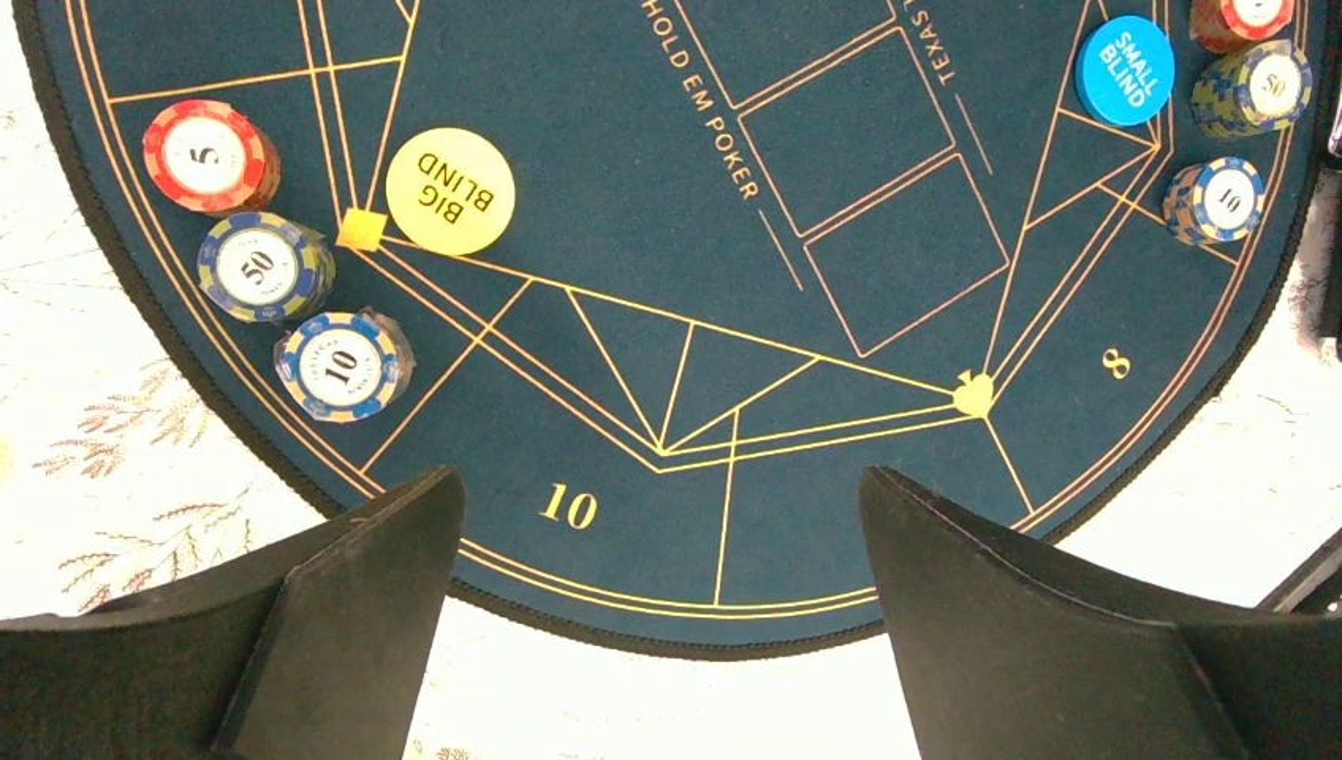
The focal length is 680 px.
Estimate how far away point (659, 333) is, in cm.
30.1
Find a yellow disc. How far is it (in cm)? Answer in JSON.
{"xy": [450, 174], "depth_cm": 27.4}
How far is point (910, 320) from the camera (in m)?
0.32
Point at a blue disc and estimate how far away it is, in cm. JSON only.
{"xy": [1125, 59], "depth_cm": 32.1}
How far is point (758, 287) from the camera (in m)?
0.31
